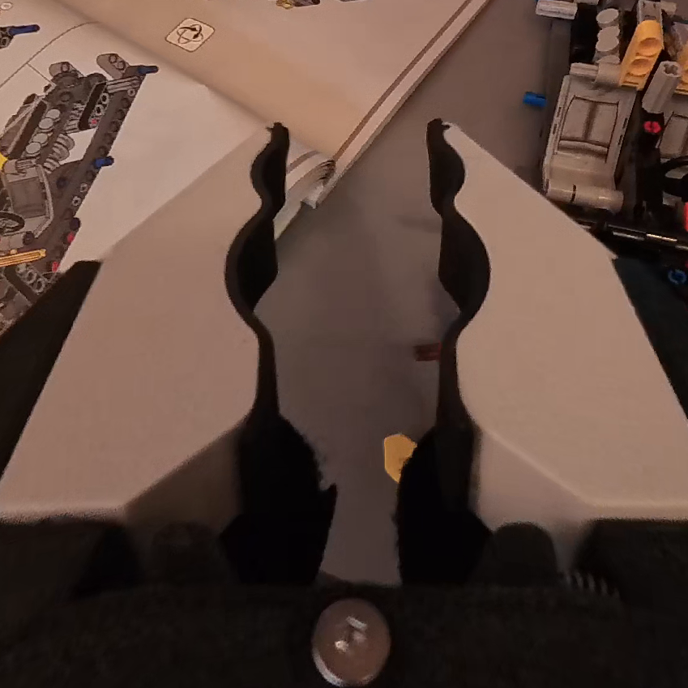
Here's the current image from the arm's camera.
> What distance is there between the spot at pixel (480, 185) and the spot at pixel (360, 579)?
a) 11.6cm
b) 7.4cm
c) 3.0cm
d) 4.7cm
a)
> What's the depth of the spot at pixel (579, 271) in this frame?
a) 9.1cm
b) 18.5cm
a)
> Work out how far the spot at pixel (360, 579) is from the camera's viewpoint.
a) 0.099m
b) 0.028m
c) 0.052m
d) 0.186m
d)
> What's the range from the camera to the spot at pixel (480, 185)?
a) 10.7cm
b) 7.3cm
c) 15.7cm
a)
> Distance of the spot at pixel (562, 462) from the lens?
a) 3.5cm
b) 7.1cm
b)
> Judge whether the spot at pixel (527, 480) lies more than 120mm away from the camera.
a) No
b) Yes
a)
